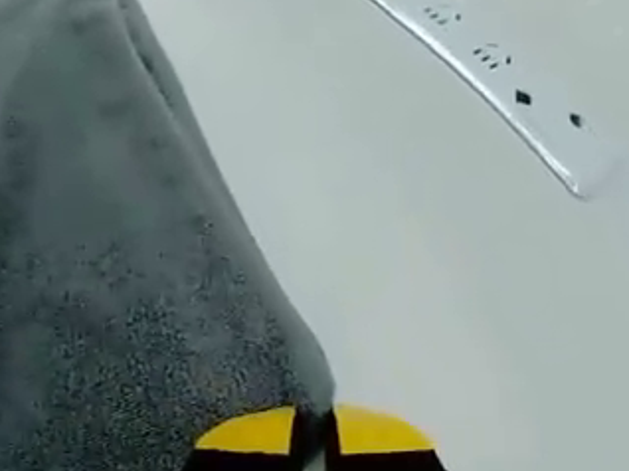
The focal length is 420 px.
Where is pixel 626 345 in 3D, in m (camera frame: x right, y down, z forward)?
(0.136, 0.049, 0.141)

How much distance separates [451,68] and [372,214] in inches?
4.06

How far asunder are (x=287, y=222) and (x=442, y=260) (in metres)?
0.060

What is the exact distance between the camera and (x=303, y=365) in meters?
0.129

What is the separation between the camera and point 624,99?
205 millimetres

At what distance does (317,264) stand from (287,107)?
7.5cm

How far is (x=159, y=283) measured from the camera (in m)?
0.137

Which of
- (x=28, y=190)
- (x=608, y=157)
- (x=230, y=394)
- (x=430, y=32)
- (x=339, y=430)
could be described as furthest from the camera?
(x=430, y=32)

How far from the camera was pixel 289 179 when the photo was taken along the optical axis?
0.165m

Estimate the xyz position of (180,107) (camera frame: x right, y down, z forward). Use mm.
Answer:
(-61, -58, 177)

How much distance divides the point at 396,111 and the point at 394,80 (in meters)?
0.021

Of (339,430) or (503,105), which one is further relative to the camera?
(503,105)

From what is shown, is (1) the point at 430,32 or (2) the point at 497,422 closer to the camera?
(2) the point at 497,422

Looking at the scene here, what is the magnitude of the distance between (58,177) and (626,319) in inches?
10.12

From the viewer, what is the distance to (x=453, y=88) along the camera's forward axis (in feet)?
0.631

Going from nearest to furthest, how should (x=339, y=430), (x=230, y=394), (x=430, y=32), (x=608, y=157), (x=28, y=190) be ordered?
(x=339, y=430)
(x=230, y=394)
(x=28, y=190)
(x=608, y=157)
(x=430, y=32)

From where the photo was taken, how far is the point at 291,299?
0.144m

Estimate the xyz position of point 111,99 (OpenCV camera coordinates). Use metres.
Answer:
(-0.096, -0.064, 0.174)

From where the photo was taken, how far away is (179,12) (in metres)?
0.210

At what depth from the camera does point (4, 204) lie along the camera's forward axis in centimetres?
14.6

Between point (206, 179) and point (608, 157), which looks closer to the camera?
point (206, 179)

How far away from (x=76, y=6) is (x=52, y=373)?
224 millimetres

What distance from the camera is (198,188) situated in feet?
0.512
